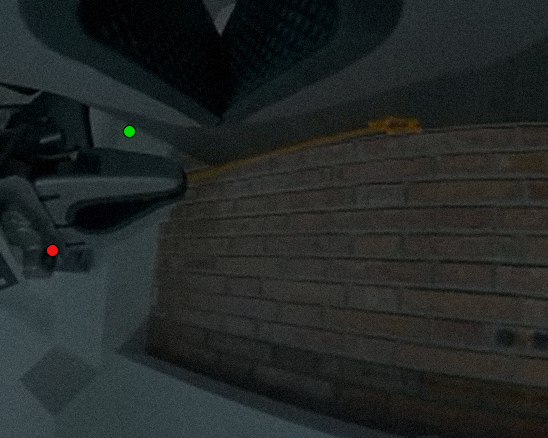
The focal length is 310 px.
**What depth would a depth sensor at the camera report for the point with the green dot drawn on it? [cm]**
about 105.7cm

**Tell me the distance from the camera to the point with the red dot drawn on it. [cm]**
about 20.3cm

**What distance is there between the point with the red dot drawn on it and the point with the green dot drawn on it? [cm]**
about 98.1cm

